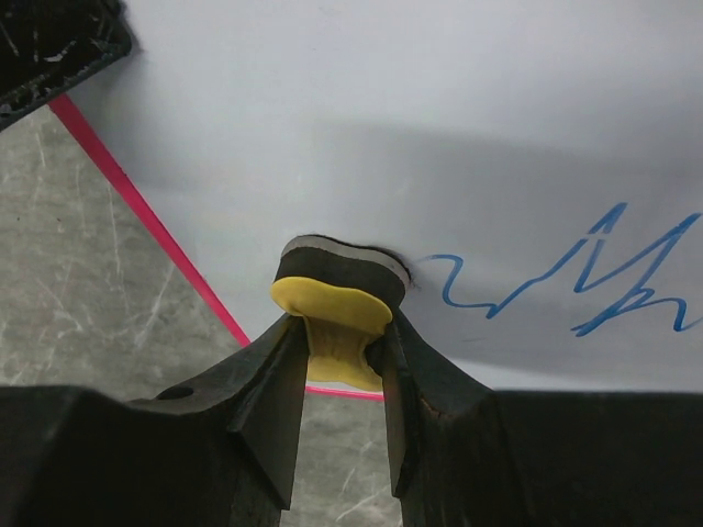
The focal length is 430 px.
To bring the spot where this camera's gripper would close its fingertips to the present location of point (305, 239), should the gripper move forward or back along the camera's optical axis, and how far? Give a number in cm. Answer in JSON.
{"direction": "back", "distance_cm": 2.8}

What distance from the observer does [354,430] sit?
0.269 metres

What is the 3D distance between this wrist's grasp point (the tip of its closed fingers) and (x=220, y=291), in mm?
48

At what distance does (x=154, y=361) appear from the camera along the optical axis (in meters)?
0.290

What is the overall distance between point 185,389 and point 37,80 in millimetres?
62

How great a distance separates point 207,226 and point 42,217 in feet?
0.725

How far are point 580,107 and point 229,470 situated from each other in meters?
0.084

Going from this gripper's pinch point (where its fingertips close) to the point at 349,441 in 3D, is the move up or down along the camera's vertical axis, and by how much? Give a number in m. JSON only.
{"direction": "down", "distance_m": 0.096}

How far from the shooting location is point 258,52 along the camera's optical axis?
0.083 meters

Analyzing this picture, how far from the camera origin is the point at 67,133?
25.7 cm

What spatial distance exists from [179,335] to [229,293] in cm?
14.3

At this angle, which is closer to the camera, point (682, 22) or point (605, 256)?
point (682, 22)

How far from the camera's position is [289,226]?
0.397 ft

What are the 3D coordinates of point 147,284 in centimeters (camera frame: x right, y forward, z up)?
(-13.6, 27.4, -1.5)

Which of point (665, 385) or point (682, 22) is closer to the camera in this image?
point (682, 22)

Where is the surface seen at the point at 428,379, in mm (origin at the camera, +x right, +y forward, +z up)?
(13, 84, -23)

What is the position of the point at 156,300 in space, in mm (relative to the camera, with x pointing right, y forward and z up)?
(-131, 276, -25)

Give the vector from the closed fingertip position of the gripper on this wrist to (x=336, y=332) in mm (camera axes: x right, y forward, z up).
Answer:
(-2, -20, -3)

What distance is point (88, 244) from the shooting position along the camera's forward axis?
0.904 feet

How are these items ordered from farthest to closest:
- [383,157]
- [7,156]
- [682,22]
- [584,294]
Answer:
[7,156], [584,294], [383,157], [682,22]

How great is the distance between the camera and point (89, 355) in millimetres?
301

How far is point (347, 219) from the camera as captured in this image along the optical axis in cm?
11.4

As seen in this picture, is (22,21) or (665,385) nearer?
(22,21)

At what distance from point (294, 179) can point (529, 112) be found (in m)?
0.055

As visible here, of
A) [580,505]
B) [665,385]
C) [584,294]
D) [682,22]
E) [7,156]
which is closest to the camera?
[580,505]

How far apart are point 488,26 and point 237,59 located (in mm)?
48

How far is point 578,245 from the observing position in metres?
0.106
